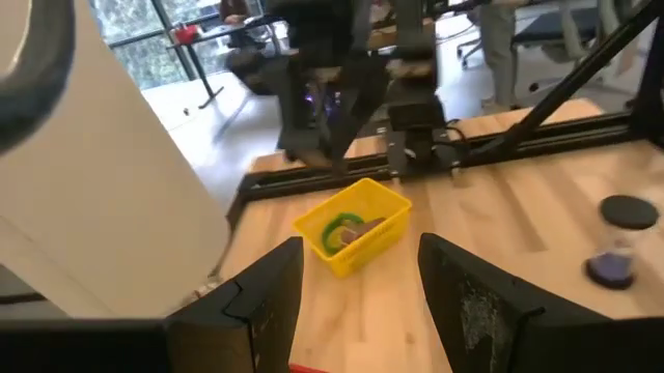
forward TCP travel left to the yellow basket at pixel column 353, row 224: 37.0 cm.
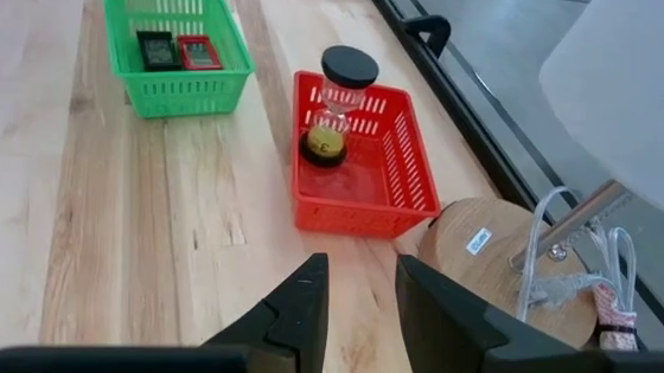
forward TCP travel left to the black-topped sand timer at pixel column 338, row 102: 23.6 cm.
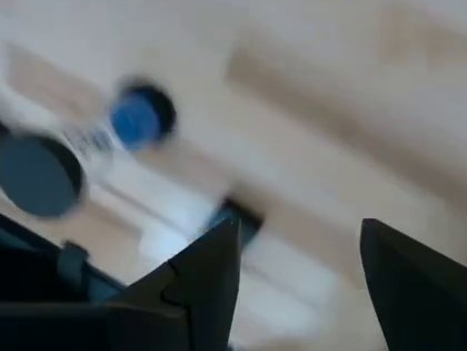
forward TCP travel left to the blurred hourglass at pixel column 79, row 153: 6.7 cm.
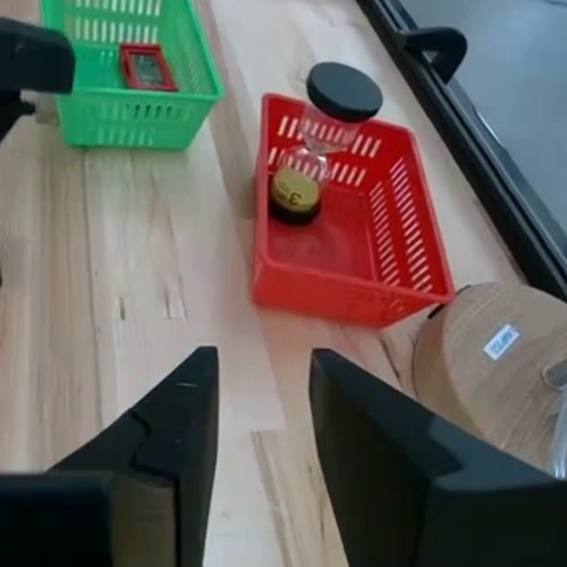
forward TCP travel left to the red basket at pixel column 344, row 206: 29.5 cm.
